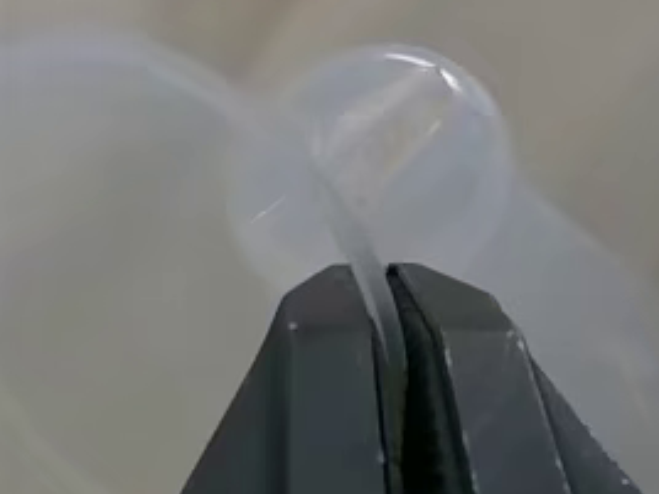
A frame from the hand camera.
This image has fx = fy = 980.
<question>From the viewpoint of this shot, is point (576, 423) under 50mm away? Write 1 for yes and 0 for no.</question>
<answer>0</answer>
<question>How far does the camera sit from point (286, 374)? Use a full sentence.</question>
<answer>Seen from the camera, point (286, 374) lies at a depth of 70mm.</answer>
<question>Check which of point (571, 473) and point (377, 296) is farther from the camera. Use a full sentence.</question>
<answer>Comparing point (377, 296) and point (571, 473), the more distant object is point (377, 296).</answer>
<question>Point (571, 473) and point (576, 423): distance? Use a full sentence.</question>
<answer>The Euclidean distance from point (571, 473) to point (576, 423) measures 5mm.</answer>
